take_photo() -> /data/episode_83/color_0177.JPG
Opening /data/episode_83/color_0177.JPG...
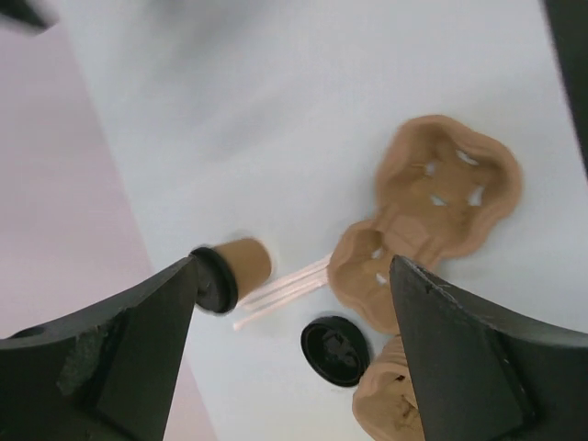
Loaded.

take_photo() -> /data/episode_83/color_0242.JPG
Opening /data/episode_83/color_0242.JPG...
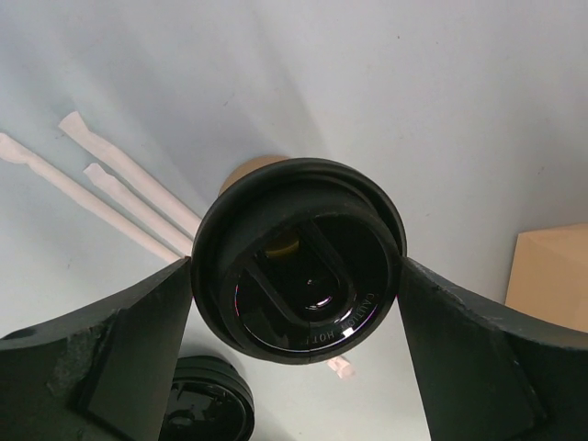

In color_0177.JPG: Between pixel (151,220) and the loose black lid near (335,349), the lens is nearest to the loose black lid near (335,349).
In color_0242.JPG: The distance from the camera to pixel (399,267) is 13.7cm.
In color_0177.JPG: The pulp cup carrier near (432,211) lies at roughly 31.5cm from the camera.
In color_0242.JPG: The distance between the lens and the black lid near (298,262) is 13.8cm.
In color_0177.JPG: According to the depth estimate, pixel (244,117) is 45.4cm from the camera.
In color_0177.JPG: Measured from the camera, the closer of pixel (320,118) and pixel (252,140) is pixel (320,118).
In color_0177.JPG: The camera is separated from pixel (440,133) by 28.1cm.
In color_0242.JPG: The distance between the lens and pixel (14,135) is 18.8cm.
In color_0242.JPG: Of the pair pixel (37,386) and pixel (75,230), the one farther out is pixel (75,230).
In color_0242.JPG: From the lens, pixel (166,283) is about 11.8cm away.
